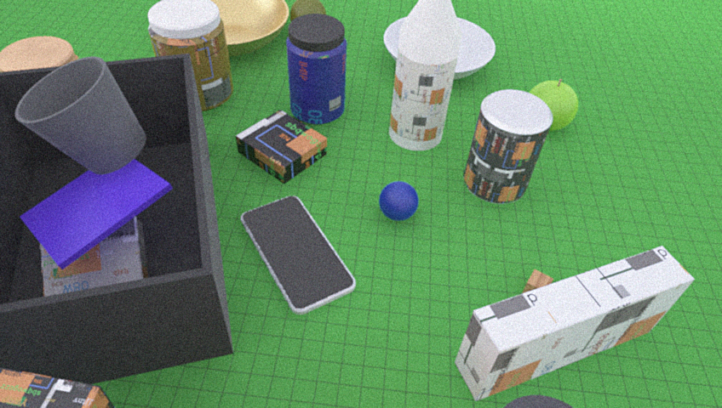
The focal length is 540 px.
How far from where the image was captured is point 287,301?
51.1 cm

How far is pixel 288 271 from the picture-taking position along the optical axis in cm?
53.2

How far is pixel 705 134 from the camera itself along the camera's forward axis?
0.727 m

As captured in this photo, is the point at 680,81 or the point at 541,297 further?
the point at 680,81

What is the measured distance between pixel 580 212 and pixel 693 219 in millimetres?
130

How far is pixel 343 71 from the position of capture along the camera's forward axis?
2.179ft

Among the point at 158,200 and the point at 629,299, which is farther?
the point at 158,200

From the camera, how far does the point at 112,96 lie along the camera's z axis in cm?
48.3

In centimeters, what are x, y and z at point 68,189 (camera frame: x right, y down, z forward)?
(-27.8, -1.3, 51.6)

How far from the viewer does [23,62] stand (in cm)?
59.0

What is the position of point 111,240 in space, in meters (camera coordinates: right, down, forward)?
(-0.229, 0.034, 0.496)

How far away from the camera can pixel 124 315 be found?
15.71 inches

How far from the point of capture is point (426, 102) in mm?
624

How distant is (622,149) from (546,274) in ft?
0.821

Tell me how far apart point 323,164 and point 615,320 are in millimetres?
357

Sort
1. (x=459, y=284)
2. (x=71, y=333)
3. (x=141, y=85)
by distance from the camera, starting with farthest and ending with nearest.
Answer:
(x=141, y=85) → (x=459, y=284) → (x=71, y=333)

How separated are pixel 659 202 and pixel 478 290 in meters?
0.267
